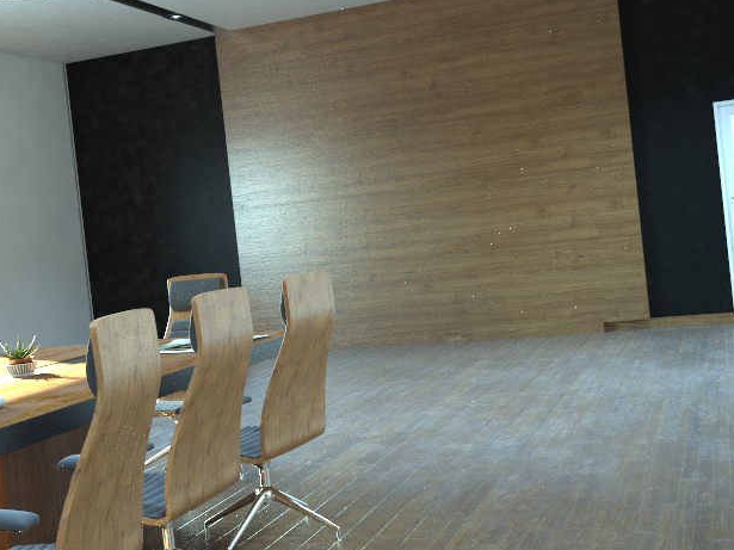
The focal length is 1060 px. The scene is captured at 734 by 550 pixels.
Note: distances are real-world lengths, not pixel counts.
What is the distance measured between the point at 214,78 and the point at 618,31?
178 inches

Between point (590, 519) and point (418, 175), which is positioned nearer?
point (590, 519)

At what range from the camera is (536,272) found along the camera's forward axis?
11.1 m

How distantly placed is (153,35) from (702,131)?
5.93 metres

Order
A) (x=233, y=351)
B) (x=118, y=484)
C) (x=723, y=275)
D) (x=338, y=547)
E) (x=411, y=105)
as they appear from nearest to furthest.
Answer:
1. (x=118, y=484)
2. (x=233, y=351)
3. (x=338, y=547)
4. (x=723, y=275)
5. (x=411, y=105)

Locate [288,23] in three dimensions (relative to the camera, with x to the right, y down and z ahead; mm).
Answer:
(-879, -2807, 11698)

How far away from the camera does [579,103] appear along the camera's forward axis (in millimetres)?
10794

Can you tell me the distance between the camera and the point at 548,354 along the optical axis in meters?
9.57

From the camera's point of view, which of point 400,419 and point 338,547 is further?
point 400,419

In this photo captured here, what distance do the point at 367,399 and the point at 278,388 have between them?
12.6ft

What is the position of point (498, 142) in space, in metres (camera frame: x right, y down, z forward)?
(1.36, -1.38, 11.07)

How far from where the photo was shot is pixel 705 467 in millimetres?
5077

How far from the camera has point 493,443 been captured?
606 centimetres

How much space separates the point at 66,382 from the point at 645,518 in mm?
2390

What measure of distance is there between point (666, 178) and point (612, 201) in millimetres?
561

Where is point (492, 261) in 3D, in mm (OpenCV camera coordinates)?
(1309, -140, 11181)

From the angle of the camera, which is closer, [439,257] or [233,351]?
[233,351]

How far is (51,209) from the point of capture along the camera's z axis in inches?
483

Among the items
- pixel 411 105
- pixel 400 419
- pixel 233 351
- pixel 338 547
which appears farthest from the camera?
pixel 411 105

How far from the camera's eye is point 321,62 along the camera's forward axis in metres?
11.6

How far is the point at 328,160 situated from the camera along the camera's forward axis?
38.3 ft

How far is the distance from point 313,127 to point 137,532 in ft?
29.3

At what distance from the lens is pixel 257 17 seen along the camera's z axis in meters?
11.4
